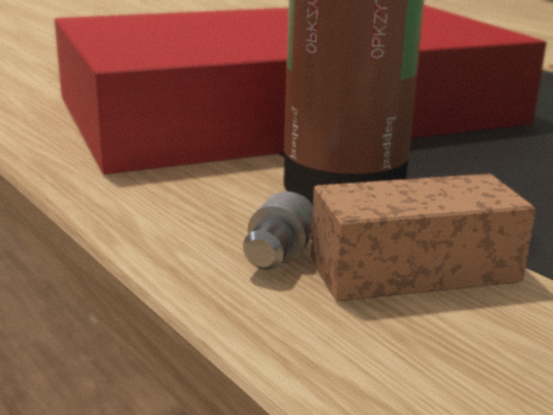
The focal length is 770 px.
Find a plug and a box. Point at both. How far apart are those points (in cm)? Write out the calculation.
Plug: at (278, 230), depth ≈ 23.9 cm
Box: at (238, 83), depth ≈ 32.6 cm
Gap in the image plane ≈ 6.2 cm
Depth gap = 32.6 − 23.9 = 8.7 cm
Straight-line distance = √(gap in the image plane² + depth gap²) = √(6.2² + 8.7²) = 10.7 cm
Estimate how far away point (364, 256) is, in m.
0.226
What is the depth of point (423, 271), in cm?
23.3
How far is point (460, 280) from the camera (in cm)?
23.8
